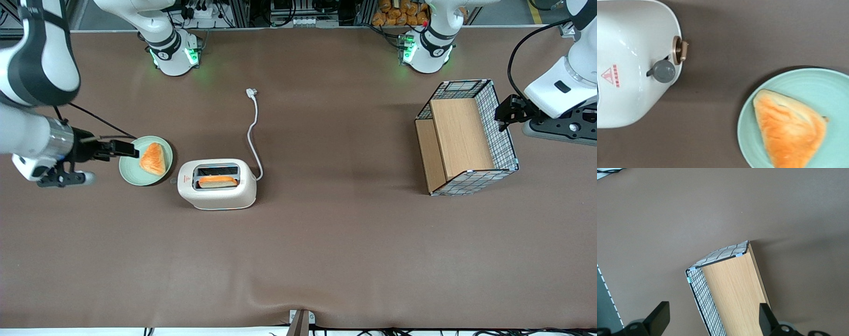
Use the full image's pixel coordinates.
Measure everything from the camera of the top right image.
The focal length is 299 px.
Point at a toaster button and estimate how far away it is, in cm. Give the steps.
Pixel: (665, 70)
Edges: (652, 65), (674, 76)
Span in pixels = √((674 - 652)² + (76 - 65)²) = 25 px
Physical span ≈ 2.5 cm
Depth = focal length · physical span / span in pixels = 299 · 2.5 / 25 = 29.9 cm
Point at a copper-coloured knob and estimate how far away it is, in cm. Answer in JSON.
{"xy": [680, 49], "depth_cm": 40.4}
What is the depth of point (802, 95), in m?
0.425
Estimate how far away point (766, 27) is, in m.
0.412
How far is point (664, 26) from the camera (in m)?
0.369
